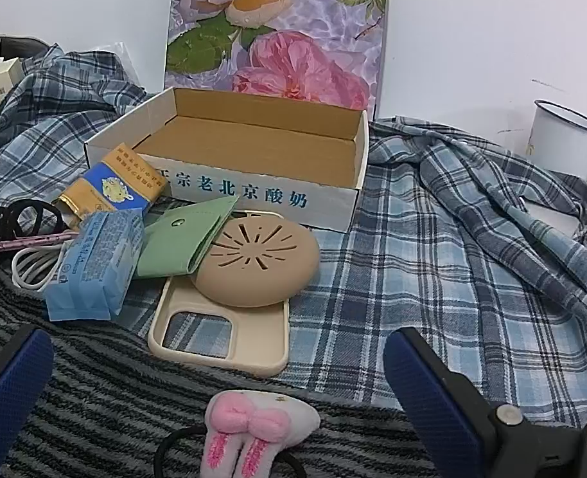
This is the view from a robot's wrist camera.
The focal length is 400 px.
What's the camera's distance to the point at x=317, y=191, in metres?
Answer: 0.288
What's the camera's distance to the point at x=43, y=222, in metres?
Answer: 0.254
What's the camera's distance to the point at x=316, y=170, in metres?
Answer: 0.382
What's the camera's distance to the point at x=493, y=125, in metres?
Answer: 0.509
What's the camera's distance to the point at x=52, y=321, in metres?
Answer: 0.186
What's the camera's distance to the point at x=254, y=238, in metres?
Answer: 0.251
